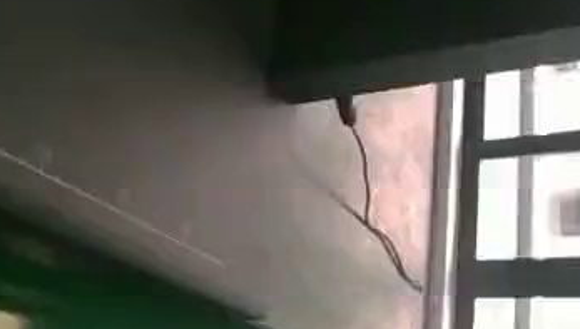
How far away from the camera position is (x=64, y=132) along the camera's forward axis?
1.009 feet

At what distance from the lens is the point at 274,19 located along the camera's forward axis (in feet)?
1.61

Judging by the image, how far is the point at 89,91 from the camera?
0.32 meters

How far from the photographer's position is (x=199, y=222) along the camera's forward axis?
395 millimetres

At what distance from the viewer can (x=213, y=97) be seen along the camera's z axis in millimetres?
416

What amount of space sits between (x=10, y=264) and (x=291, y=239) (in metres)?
0.22

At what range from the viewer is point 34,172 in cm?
29.1

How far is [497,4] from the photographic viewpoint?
16.14 inches

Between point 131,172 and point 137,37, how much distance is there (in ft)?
0.21

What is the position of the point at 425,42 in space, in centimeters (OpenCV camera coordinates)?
(7.9, -6.9, 42.5)

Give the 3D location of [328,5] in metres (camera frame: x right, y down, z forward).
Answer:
(0.025, -0.099, 0.471)

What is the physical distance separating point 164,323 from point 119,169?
113 mm

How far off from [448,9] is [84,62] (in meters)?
0.21

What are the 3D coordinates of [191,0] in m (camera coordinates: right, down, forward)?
(-0.052, -0.086, 0.402)

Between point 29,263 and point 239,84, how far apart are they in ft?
0.56

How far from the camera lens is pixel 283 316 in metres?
0.49

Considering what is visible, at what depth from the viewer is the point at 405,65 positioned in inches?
17.19

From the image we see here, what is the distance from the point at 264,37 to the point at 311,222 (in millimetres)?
141
